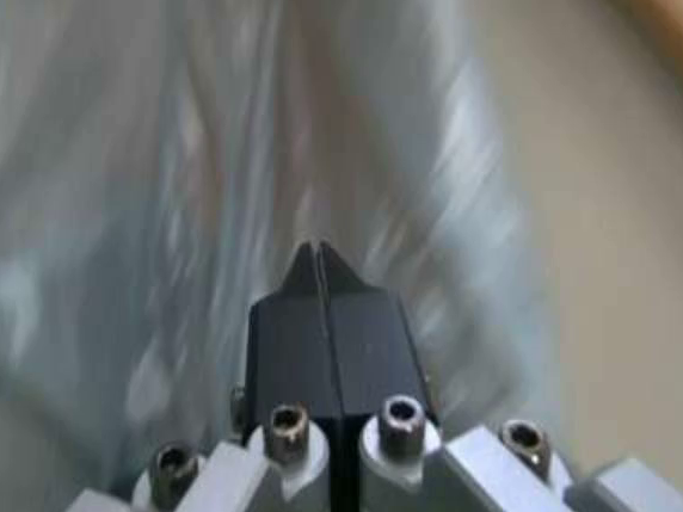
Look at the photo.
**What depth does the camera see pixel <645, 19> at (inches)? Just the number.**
12.5

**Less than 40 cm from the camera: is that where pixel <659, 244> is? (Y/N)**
Y.

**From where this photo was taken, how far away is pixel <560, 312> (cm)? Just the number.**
36.1

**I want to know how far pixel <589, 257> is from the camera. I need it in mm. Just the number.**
349

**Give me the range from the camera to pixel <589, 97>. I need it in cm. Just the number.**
35.2

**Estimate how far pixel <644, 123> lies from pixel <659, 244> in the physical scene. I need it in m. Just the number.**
0.049

